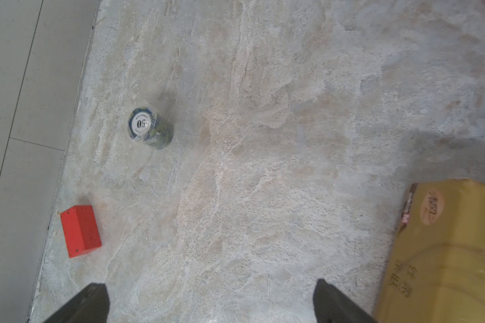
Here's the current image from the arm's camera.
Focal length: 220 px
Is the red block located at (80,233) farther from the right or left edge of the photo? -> right
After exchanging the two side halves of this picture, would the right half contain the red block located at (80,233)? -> yes
